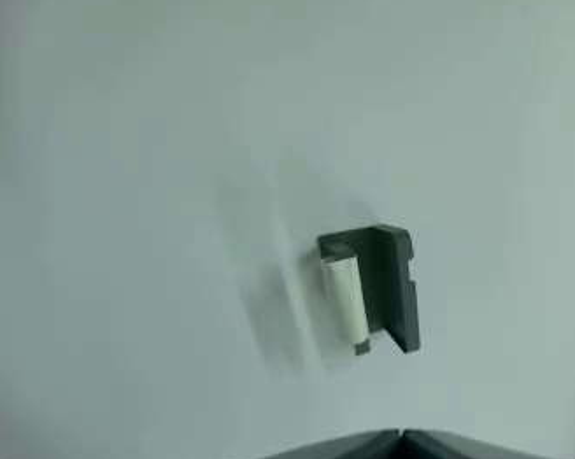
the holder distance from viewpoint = 12.4 in
